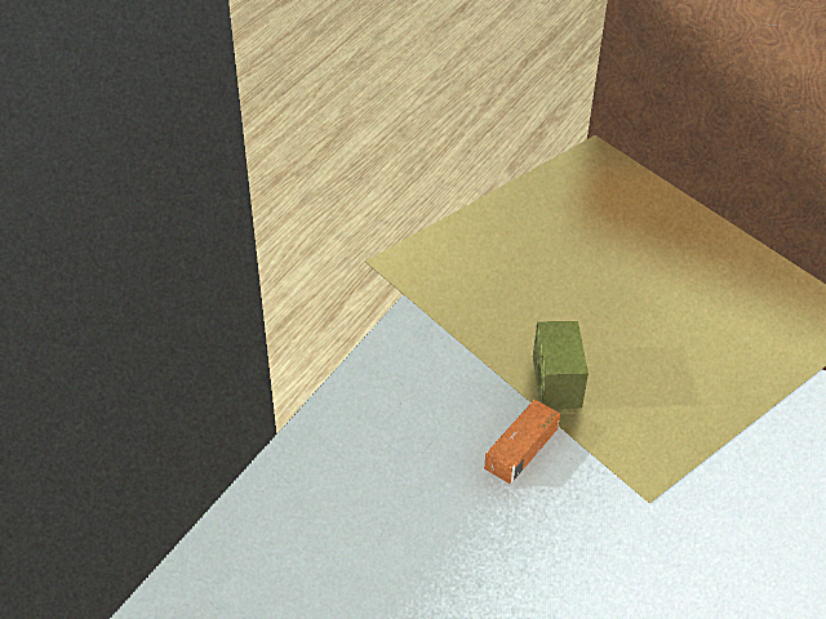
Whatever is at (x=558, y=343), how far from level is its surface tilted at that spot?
0 degrees
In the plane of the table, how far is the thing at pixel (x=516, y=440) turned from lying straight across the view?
53 degrees
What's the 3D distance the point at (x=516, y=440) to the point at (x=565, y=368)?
3.3 in
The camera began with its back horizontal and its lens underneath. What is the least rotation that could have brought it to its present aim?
45 degrees
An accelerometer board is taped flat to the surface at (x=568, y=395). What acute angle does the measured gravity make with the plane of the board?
0 degrees
